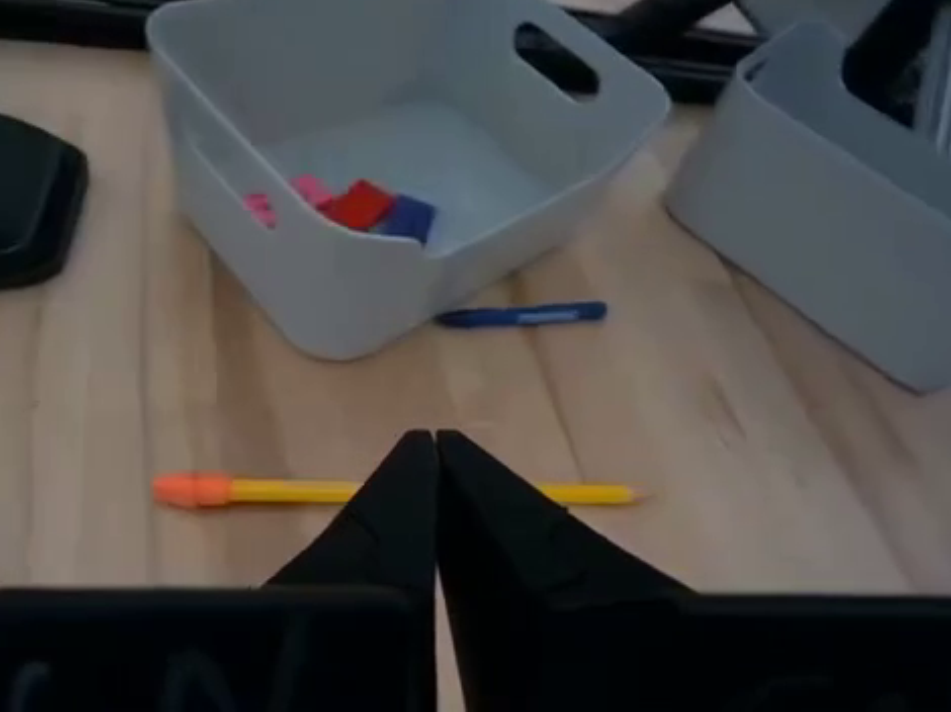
Report the horizontal and vertical correction that brings the gripper in line with the eraser bin at (401, 168). Reply in plain English.
Answer:
Needs 0.002 m left and 0.029 m up to point at the eraser bin at (401, 168).
So is the yellow pencil at (300, 492) left of the fingers, or right of them? Reply in plain English.
Answer:
Left, that's it.
Which side of the fingers is the blue pen at (523, 312) on, and how far over? Reply in plain English.
Answer:
I'd say 0.053 m right.
How far in front of the end effector tip, along its axis, is the blue pen at (523, 312)? Reply in plain English.
Answer:
The blue pen at (523, 312): 0.194 m.
